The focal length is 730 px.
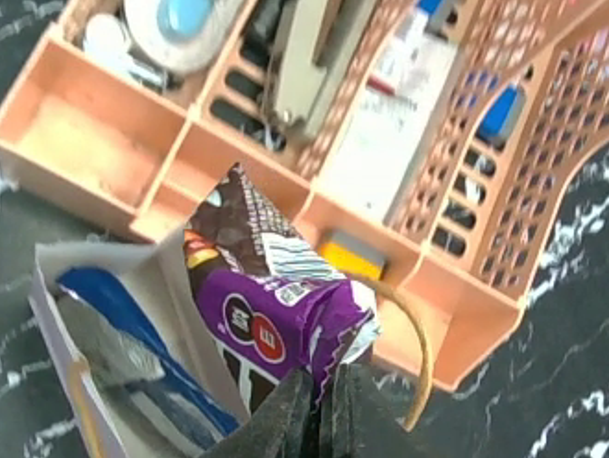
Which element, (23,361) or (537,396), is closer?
(23,361)

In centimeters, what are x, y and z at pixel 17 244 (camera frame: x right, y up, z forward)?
(-17.4, -1.0, 45.6)

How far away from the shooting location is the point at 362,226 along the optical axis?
45.1cm

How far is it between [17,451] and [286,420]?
387 millimetres

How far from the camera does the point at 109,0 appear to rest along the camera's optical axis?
0.471m

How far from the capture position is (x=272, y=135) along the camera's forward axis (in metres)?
0.521

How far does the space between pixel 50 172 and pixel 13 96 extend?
0.134ft

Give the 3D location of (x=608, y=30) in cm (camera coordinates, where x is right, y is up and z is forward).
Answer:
(23.1, 15.0, 54.7)

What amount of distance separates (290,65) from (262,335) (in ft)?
1.179

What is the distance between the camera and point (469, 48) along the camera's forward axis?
0.563 m

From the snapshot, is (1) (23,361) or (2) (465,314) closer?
(1) (23,361)

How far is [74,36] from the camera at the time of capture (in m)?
0.453

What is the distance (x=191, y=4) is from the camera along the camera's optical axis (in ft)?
1.539

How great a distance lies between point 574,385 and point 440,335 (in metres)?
0.137

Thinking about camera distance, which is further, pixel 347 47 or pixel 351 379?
pixel 347 47

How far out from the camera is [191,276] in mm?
176

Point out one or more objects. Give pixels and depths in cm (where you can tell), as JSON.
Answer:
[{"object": "dark blue crisp bag", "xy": [126, 359]}, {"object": "pale mauve paper bag", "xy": [67, 289], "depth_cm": 28.1}, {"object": "purple snack packet", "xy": [266, 313], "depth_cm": 15.4}]

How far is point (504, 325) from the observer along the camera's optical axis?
0.473 metres
